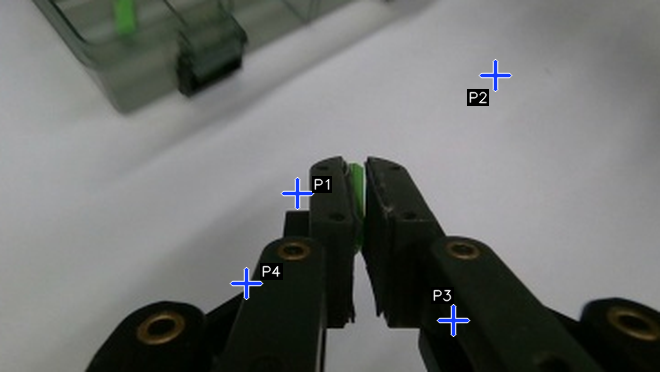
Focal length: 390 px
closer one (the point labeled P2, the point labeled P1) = The point labeled P1.
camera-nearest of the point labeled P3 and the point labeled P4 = The point labeled P3.
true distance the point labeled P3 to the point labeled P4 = 0.09 m.
